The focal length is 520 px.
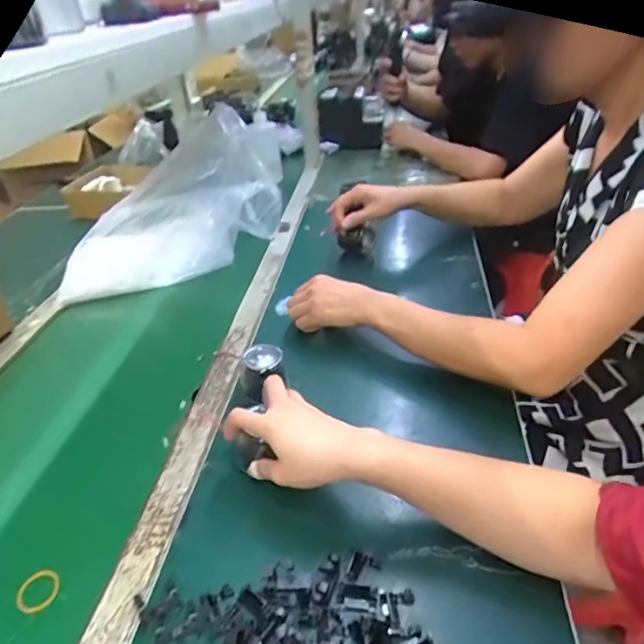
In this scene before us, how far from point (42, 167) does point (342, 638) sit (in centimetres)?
240.8

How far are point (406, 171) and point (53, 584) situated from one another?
1.15 metres

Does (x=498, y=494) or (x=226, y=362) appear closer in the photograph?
(x=498, y=494)

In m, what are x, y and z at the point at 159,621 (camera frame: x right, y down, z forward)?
(-0.132, 0.244, 0.422)

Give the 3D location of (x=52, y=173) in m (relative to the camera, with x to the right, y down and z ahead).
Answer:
(-1.182, -0.651, 2.278)

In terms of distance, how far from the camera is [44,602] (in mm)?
454

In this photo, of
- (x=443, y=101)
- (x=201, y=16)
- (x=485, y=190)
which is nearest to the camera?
(x=201, y=16)

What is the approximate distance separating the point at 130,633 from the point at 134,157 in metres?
1.14

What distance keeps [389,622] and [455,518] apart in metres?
0.10

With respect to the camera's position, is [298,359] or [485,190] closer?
[298,359]

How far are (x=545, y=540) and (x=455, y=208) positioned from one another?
722mm

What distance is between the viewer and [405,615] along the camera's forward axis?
1.387 ft

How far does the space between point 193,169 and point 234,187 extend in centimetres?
7.7

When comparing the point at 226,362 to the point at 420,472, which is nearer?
the point at 420,472

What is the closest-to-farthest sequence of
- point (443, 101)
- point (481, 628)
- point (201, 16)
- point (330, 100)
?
point (481, 628) → point (201, 16) → point (330, 100) → point (443, 101)

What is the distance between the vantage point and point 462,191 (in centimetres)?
97.5

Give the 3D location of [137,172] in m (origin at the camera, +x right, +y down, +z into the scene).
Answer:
(-0.458, -0.371, 1.291)

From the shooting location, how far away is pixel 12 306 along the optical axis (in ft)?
2.88

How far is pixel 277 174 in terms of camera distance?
1.24 metres

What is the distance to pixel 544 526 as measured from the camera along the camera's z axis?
0.41 meters

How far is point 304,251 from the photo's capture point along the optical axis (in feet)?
3.50

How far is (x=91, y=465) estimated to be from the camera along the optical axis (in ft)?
2.28

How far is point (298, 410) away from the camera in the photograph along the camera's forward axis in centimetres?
50.2
